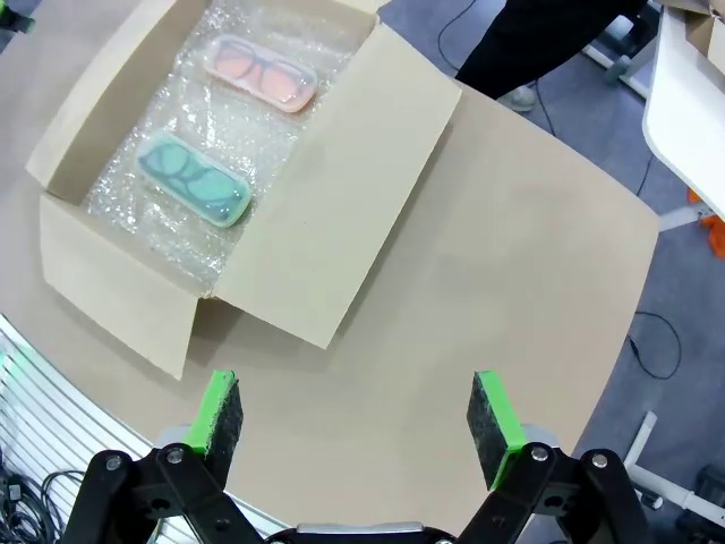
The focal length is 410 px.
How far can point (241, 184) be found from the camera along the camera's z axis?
44.9 centimetres

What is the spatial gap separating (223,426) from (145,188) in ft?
1.419

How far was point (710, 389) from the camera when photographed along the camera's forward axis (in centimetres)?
136.8

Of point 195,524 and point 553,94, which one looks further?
point 553,94

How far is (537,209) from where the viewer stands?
0.481 metres

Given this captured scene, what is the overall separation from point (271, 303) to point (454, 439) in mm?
267

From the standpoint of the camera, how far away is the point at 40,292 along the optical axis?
17.68 inches

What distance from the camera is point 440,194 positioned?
47.7 centimetres

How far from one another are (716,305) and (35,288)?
7.642 ft

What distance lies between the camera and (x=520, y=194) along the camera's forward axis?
48.1 cm

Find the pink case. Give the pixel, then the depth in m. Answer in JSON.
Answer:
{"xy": [261, 74], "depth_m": 0.454}

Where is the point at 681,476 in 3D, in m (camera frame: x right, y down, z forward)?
(1.483, 0.918, 1.327)

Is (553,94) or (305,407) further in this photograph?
(553,94)

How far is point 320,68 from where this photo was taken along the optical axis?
0.466 m

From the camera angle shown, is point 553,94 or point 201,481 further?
point 553,94

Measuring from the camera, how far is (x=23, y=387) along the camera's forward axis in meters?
0.565

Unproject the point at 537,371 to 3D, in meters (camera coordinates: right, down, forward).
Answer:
(0.214, 0.112, 0.464)

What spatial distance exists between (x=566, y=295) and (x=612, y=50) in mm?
1765
